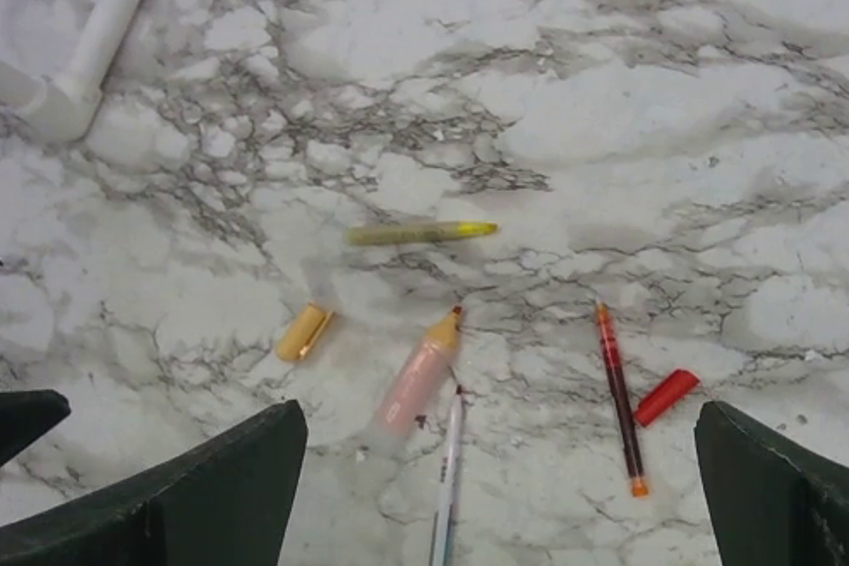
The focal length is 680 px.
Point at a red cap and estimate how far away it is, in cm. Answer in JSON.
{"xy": [680, 381], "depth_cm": 38.7}
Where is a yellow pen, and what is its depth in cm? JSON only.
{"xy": [412, 232], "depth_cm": 44.4}
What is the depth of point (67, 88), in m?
0.501
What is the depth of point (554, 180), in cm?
44.1
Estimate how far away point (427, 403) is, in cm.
42.4
